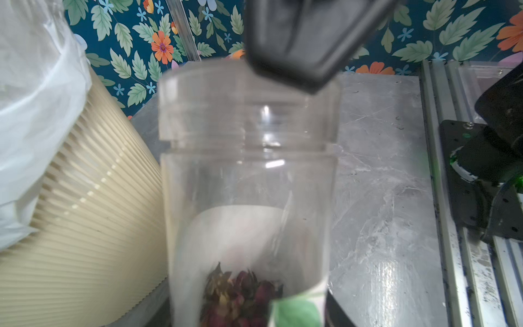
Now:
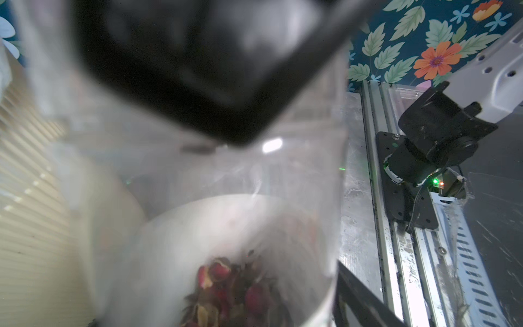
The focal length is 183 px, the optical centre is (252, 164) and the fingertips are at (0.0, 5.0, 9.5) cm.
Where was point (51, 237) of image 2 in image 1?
[120, 219]
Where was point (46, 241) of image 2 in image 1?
[116, 223]
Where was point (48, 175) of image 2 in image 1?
[117, 166]
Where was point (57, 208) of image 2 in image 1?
[124, 195]
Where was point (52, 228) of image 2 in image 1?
[121, 212]
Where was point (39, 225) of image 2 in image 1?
[112, 209]
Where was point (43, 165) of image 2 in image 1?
[114, 158]
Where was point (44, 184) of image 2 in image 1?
[114, 174]
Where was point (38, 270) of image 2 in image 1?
[111, 247]
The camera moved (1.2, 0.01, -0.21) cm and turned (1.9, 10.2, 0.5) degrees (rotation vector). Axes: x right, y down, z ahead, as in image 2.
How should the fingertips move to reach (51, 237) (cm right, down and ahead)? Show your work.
Same point in image 1: (120, 219)
Lens distortion: small, but non-square pixels can throw off triangulation
Depth by eye ≈ 15.6 cm
Right of the camera ≈ -17.3 cm
Down from the camera ≈ 5.8 cm
Offset = (right, down, depth) − fingertips = (-17.3, 5.8, 15.6) − (0.0, 5.0, 9.5) = (-17.3, 0.8, 6.1) cm
Would closing now pinch that exact spot? no
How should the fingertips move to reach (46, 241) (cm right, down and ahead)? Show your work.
Same point in image 1: (116, 223)
Lens distortion: small
With the camera's turn undone = (116, 223) rotated by (-1.9, -10.2, -0.5) degrees = (55, 242)
Parallax in x = 55 − 46 = 9 px, too small to triangulate
Depth by eye ≈ 15.4 cm
Right of the camera ≈ -17.5 cm
Down from the camera ≈ 6.1 cm
Offset = (right, down, depth) − fingertips = (-17.5, 6.1, 15.4) − (0.0, 5.0, 9.5) = (-17.5, 1.1, 5.9) cm
Would closing now pinch that exact spot? no
